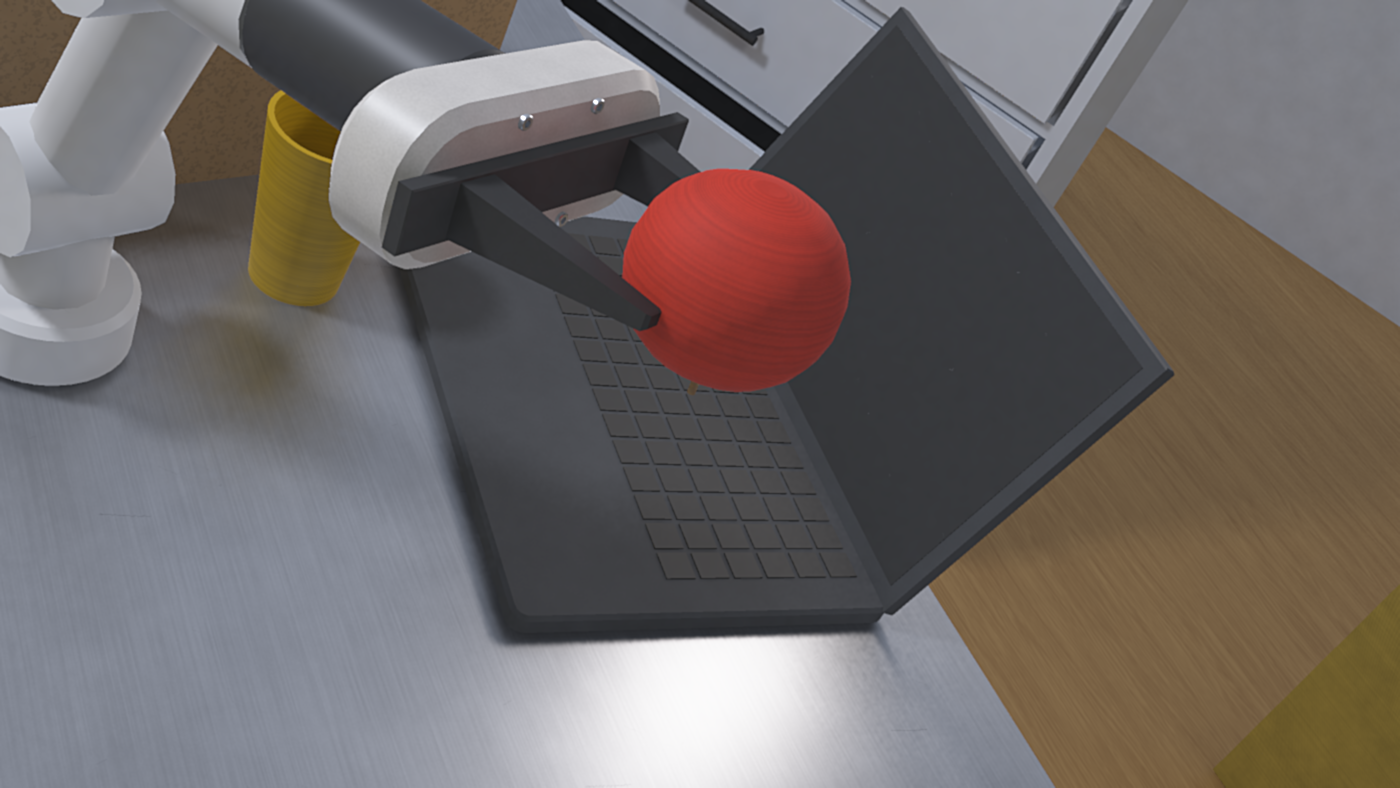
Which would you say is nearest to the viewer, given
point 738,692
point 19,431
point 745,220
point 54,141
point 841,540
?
point 745,220

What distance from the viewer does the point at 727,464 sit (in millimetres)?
831

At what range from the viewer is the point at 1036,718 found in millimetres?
1956

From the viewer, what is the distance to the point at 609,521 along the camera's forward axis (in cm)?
76.7

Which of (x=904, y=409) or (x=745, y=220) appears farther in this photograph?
(x=904, y=409)

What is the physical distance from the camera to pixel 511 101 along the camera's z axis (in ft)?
1.45

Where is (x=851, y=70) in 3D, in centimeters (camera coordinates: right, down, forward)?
(9.0, -19.2, 93.1)

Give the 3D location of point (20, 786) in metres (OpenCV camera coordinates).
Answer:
(-0.246, 0.142, 0.566)

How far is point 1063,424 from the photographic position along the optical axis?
75.3 cm

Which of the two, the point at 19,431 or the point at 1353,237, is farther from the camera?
the point at 1353,237

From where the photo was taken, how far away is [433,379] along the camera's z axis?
2.644ft

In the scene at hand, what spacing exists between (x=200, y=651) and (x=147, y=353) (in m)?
0.18

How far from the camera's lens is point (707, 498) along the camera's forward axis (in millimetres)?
805

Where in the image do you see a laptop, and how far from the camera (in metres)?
(822, 456), 0.858 metres

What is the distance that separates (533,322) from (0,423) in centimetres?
28.1

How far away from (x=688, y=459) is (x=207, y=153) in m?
0.31

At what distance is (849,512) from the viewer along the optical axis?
0.83 meters

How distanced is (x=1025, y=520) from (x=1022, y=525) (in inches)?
0.58
